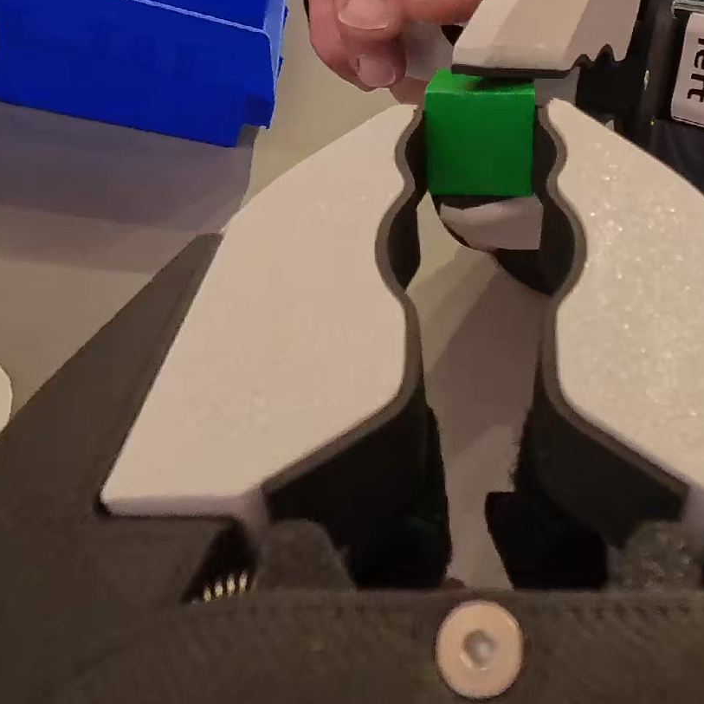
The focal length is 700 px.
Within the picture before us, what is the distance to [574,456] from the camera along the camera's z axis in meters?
0.073

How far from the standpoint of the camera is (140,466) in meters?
0.074

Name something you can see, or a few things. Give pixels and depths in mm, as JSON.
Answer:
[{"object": "grey table", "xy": [53, 203], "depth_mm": 419}]

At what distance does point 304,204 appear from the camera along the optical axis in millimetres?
99

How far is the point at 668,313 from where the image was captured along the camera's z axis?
0.253 ft

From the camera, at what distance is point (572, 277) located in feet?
0.275

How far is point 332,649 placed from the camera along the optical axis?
0.187ft

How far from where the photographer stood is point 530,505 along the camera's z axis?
37.1 cm

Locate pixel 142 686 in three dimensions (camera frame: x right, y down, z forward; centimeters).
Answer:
(-1.3, 2.1, 5.8)

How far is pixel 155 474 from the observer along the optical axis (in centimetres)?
7.4
